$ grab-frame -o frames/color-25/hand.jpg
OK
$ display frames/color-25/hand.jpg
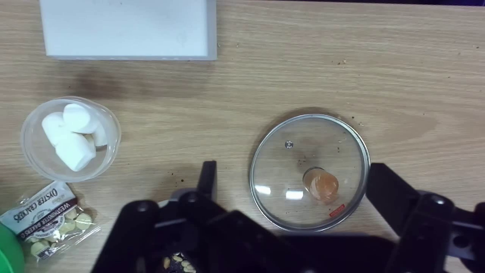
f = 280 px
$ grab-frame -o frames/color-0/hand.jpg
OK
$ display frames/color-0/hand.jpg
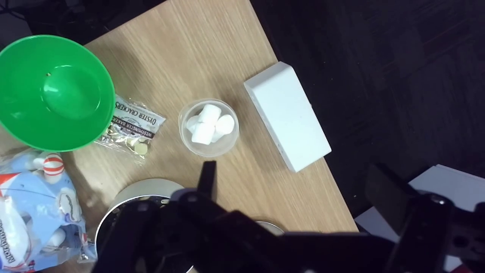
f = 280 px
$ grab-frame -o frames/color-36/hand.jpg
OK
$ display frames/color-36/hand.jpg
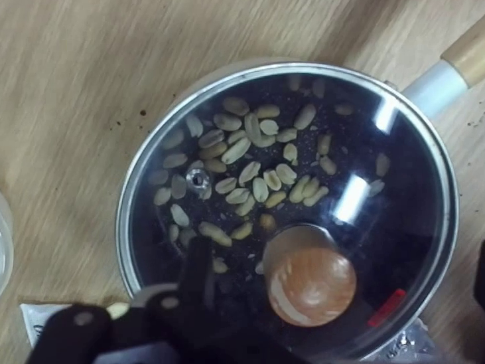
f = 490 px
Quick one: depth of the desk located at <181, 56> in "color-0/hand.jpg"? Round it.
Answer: around 18 inches
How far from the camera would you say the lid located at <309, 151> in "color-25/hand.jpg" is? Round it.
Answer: around 15 inches
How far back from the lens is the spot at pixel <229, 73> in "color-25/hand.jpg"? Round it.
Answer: around 14 inches
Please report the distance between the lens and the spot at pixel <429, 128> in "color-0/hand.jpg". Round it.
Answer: around 61 inches
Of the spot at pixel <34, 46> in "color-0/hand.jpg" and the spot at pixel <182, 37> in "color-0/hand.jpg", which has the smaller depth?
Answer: the spot at pixel <34, 46> in "color-0/hand.jpg"
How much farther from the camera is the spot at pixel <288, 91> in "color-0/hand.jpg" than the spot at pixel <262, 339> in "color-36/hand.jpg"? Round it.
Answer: 14 inches
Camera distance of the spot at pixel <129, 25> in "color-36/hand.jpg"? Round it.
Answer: around 11 inches
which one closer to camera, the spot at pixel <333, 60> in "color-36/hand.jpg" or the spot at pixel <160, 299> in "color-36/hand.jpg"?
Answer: the spot at pixel <160, 299> in "color-36/hand.jpg"
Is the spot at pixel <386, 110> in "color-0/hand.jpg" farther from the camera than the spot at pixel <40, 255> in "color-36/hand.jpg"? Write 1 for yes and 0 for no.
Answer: 1
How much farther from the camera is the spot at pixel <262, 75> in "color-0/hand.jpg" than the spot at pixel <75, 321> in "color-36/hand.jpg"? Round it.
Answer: 15 inches
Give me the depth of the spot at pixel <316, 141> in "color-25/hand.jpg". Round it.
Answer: around 15 inches
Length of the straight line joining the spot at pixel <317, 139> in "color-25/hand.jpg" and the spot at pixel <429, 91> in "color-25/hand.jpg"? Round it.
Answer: around 7 inches
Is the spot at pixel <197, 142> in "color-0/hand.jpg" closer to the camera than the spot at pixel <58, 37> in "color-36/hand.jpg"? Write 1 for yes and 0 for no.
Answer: 0
